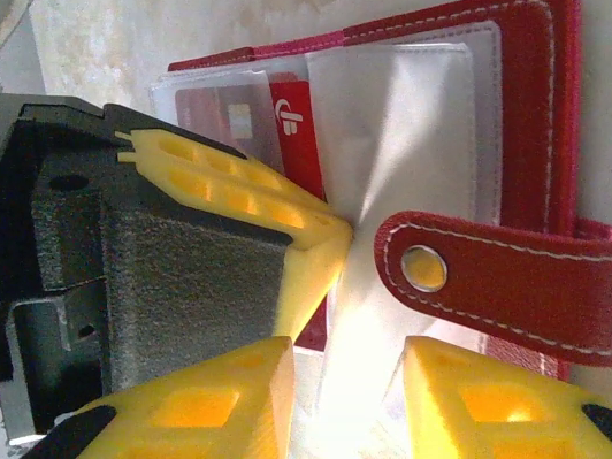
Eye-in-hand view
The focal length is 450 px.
The end effector points straight at the stitching at pixel x=404, y=226 after shifting 0.011 m to the right and 0.026 m up.
In the photo, the red wallet is found to the right of the gripper.
Per the wrist feed, pointing the jaws at the red wallet needs a move up.
Depth-wise, along the approach, the stitching at pixel x=404, y=226 lies in front of the fingers by 0.010 m.
